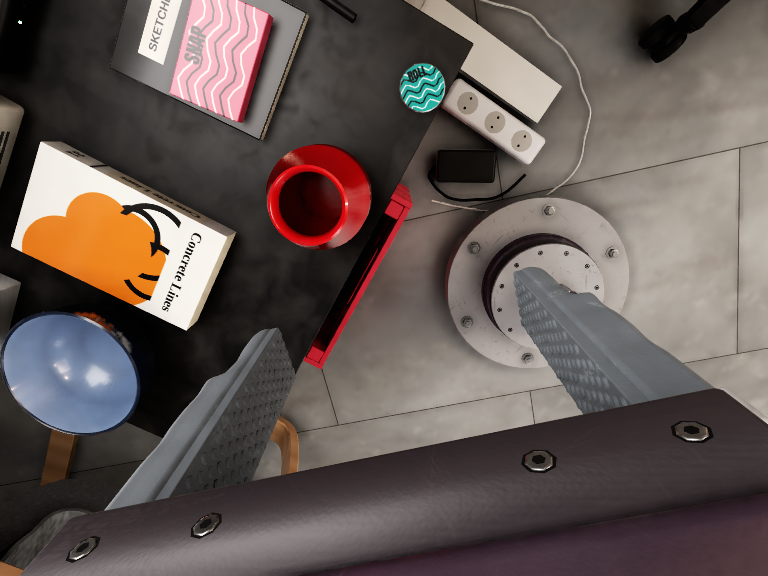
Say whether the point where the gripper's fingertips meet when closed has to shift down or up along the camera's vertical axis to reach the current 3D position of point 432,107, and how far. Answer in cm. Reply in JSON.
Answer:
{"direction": "up", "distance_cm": 18.6}

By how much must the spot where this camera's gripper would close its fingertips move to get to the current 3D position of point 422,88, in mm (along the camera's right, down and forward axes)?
(30, -202, 239)

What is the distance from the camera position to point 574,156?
2.863 ft

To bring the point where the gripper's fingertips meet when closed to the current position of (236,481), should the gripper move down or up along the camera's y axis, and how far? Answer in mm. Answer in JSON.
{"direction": "down", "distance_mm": 38}

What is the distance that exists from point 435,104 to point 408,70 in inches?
1.54

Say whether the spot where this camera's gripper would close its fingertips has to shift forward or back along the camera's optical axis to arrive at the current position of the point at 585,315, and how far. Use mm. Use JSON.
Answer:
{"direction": "back", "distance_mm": 61}

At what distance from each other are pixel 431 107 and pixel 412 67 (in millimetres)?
39

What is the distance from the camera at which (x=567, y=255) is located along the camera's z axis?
0.82m

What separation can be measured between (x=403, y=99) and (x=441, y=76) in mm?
40

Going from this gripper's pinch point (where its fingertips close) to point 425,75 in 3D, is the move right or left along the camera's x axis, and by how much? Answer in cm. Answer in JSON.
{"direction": "right", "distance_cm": 3.2}

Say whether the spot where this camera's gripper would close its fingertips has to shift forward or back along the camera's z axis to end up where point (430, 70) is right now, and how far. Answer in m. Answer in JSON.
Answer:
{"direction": "forward", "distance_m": 0.234}

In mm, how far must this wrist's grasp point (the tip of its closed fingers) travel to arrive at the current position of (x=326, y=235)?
202

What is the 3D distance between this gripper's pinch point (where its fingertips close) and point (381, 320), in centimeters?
80.4

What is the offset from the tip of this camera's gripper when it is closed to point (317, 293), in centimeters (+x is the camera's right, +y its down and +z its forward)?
(-7.9, -1.0, 31.0)

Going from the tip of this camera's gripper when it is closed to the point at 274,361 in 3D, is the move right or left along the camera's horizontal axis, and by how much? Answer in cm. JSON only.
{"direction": "left", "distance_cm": 4.8}

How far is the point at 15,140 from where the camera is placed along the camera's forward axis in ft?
1.48

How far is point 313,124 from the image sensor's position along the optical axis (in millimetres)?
441

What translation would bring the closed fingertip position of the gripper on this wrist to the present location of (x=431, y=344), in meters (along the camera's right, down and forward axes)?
(0.098, 0.109, 0.817)

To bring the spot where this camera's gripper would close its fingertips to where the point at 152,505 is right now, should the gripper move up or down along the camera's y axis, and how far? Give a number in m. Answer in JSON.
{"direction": "down", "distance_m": 0.021}

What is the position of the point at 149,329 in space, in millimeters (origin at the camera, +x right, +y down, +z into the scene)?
(-265, 47, 513)
